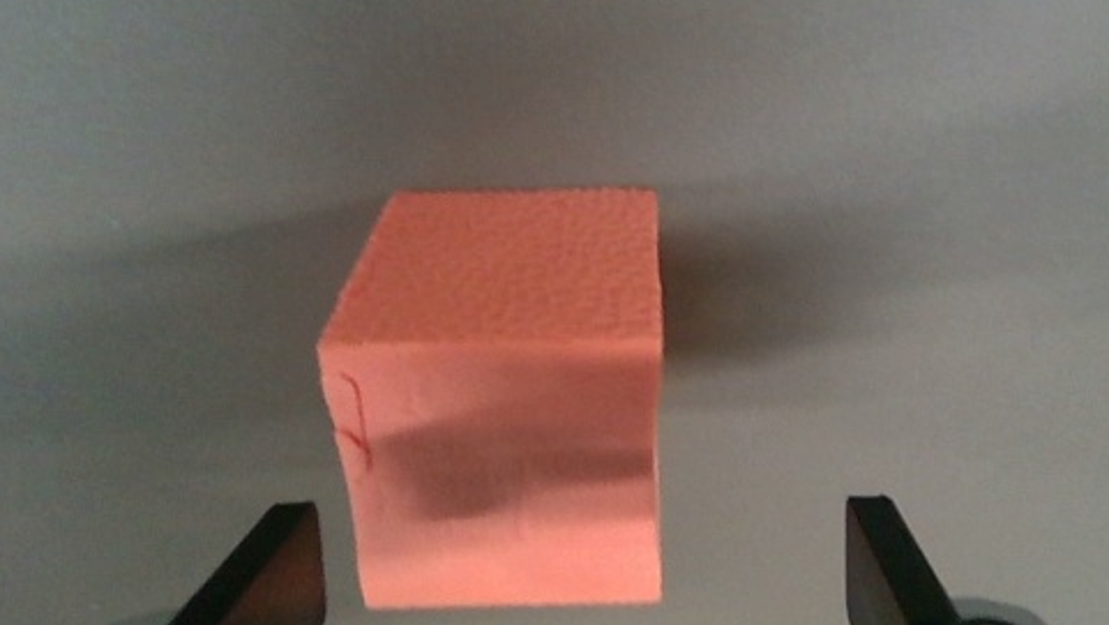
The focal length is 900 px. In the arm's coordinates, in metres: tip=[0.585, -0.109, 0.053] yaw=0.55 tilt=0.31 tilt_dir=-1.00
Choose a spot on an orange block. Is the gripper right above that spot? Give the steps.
Orange block: pixel (506, 397)
Where the gripper would land: (587, 487)
Gap right in the picture ≈ -0.014 m
Gap up in the picture ≈ 0.021 m
Picture right, in the arm's axes = (cos(yaw), sin(yaw)) = (cos(0.55), sin(0.55)) = (0.853, 0.523)
Picture up, in the arm's axes = (-sin(yaw), cos(yaw)) = (-0.523, 0.853)
Move = gap right × picture right + gap up × picture up = -0.014 × (0.853, 0.523) + 0.021 × (-0.523, 0.853) = (-0.023, 0.011) m
Goal = tip + move = (0.585, -0.109) + (-0.023, 0.011) = (0.562, -0.098) m
Length of the move = √((-0.023)² + 0.011²) = 0.025 m
Lined up (within 0.02 m)? 0.025 ≥ 0.02, so no
